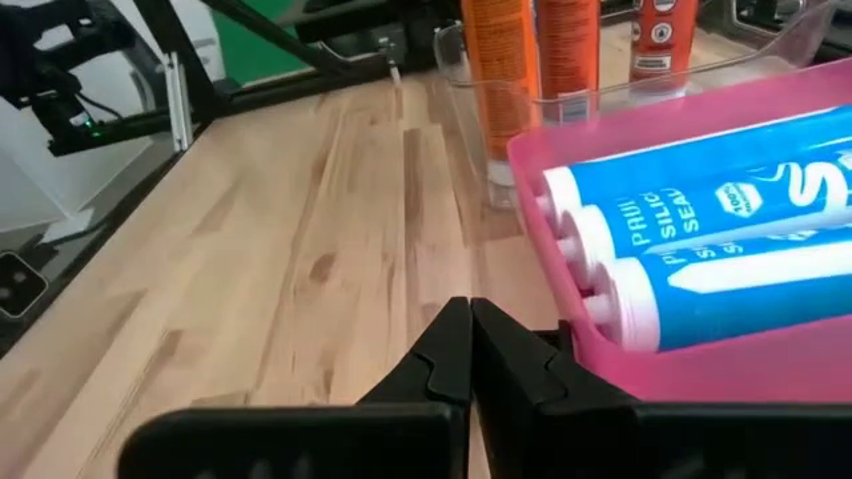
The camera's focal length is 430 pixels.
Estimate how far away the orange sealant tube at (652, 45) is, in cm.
34.8
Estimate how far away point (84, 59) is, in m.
0.69
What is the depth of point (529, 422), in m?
0.06
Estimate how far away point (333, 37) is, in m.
0.99
